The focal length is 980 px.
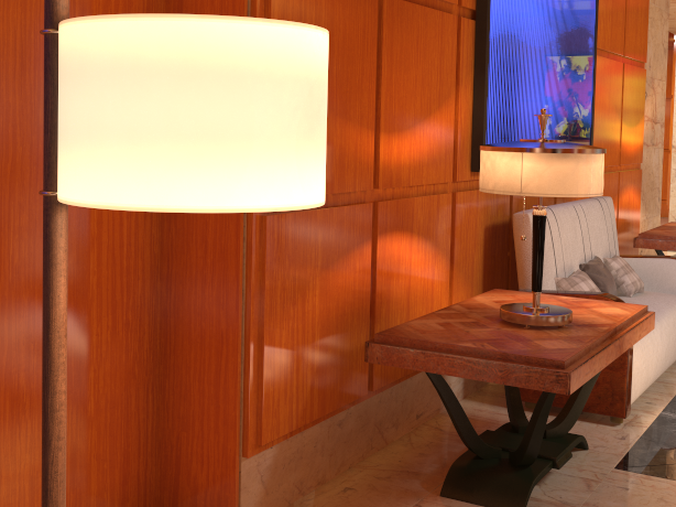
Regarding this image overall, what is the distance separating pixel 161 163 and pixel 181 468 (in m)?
2.50

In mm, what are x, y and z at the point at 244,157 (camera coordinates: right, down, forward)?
(-92, -96, 961)

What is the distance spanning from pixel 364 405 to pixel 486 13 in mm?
1904

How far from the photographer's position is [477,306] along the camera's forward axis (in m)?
4.06

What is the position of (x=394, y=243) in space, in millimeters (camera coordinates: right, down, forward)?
(228, -44, 3973)

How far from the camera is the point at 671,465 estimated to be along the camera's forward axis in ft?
13.3

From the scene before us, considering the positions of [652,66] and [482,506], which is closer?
[482,506]

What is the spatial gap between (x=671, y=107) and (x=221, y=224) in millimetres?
12443

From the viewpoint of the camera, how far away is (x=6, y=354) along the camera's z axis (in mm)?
2694

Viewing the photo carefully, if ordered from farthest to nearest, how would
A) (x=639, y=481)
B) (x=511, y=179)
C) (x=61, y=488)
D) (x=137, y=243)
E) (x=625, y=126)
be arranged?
(x=625, y=126) → (x=639, y=481) → (x=511, y=179) → (x=137, y=243) → (x=61, y=488)

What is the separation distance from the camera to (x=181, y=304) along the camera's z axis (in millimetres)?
3222

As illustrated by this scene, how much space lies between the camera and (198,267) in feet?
10.4

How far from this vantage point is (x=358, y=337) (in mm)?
3757

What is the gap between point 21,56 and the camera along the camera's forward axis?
2632 mm

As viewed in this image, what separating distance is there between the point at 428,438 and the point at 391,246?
906 millimetres

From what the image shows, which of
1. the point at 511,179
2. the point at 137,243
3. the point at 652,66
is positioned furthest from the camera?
the point at 652,66

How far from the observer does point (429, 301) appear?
434cm

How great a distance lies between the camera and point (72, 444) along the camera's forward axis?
2962 millimetres

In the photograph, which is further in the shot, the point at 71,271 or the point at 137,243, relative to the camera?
the point at 137,243

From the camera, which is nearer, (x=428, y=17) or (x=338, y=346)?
(x=338, y=346)

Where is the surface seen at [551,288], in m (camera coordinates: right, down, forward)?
(1.04, 0.17, 4.85)

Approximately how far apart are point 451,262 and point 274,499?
159 cm

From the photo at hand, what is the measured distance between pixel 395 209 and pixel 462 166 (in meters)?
0.73
